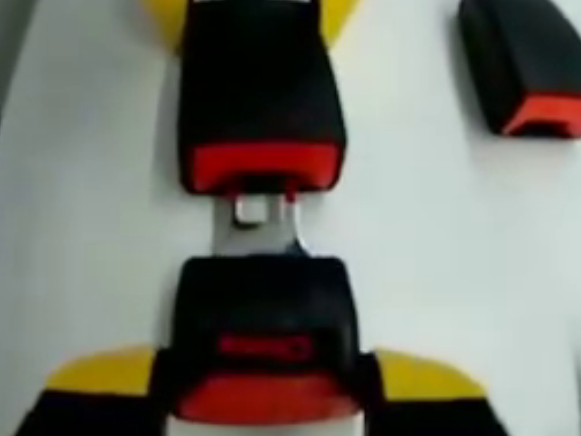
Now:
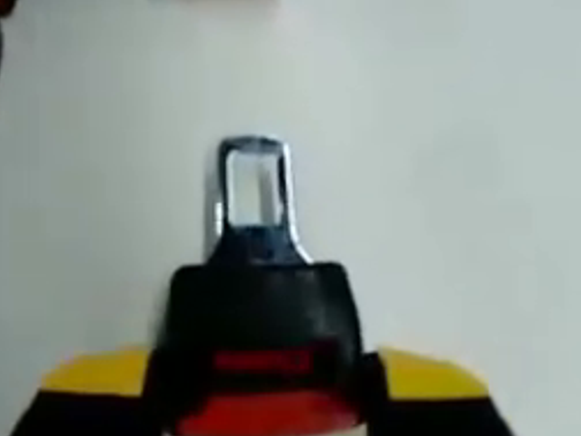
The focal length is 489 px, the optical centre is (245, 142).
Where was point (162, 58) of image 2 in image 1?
[512, 236]
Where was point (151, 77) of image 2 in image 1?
[508, 260]
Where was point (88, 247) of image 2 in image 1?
out of view
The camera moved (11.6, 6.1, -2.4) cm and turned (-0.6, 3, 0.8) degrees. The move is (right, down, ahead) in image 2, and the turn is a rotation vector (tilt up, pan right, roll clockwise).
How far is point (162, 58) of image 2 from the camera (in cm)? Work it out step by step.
Match in image 1: (512, 236)
Lens distortion: too large to triangulate
Depth ≈ 17.9 cm
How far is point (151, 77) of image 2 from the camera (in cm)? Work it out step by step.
Match in image 1: (508, 260)
Lens distortion: too large to triangulate
Depth ≈ 17.4 cm
